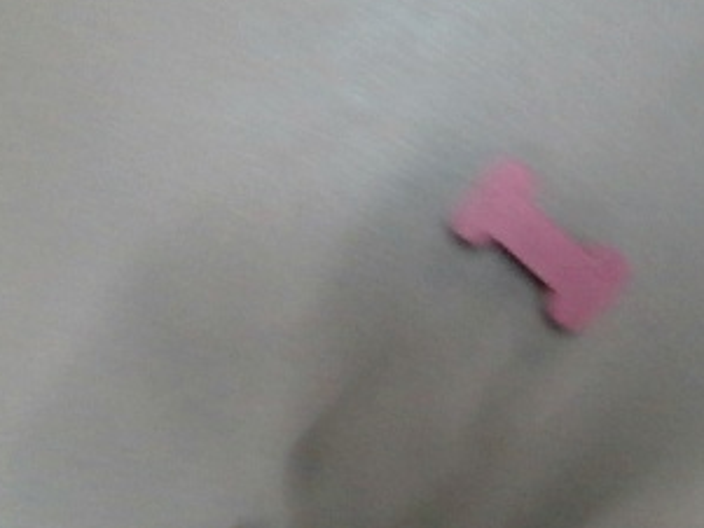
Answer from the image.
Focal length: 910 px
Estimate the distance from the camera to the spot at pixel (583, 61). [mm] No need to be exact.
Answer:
160mm
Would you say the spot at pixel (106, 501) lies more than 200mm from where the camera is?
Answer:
no
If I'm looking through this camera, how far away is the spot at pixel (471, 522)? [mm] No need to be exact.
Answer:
167mm
